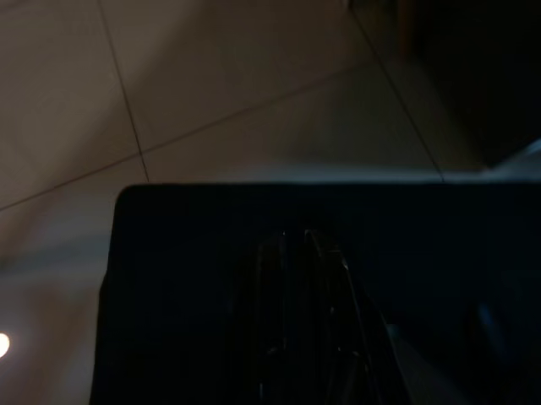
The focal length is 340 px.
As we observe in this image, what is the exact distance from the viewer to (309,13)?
33.72 inches

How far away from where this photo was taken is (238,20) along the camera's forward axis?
0.870m

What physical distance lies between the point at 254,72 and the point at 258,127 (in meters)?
0.148

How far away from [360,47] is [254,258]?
872mm

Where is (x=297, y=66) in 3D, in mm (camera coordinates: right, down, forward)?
(63, -336, 838)

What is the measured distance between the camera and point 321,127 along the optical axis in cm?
80.7

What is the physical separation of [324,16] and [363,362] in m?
0.942

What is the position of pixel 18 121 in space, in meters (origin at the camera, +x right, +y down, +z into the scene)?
(-0.658, -0.206, 0.862)

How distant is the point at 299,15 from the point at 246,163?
40.9 cm

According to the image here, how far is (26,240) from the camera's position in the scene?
0.788 metres

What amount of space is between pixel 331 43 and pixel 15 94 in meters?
0.835

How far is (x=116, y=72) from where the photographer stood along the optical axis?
86.4cm

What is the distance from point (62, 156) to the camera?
82.7cm

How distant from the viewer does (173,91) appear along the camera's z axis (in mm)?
846

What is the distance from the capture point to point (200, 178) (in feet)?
2.623

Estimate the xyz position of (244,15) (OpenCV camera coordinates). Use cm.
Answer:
(-7.2, -48.3, 87.1)

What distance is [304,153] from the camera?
801 millimetres

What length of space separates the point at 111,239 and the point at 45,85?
0.493 m
